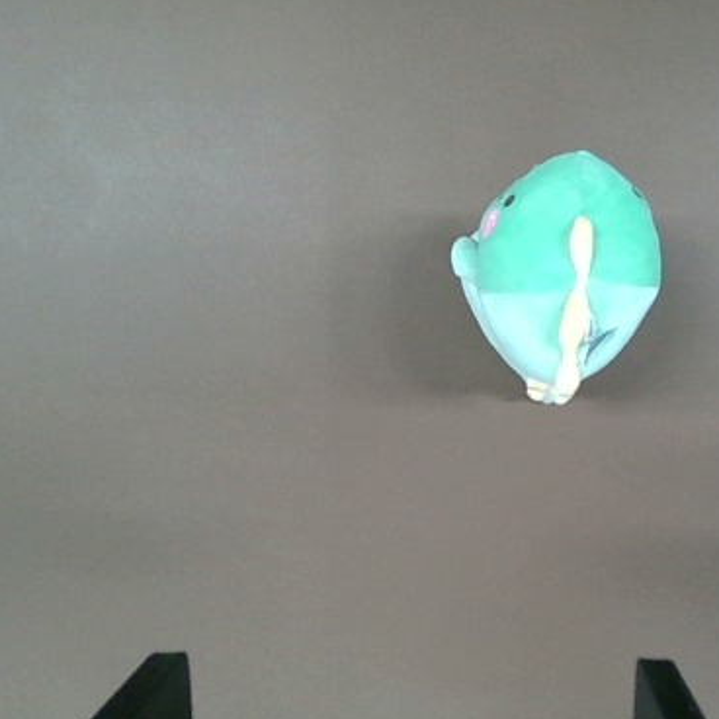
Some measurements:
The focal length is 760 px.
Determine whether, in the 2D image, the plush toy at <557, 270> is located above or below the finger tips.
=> In the 2D image, the plush toy at <557, 270> is above the finger tips.
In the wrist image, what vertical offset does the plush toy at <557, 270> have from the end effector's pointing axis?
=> Jog 100mm up.
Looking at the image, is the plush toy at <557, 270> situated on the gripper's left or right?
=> Right!
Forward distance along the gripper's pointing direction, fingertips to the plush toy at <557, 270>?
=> 236mm ahead.
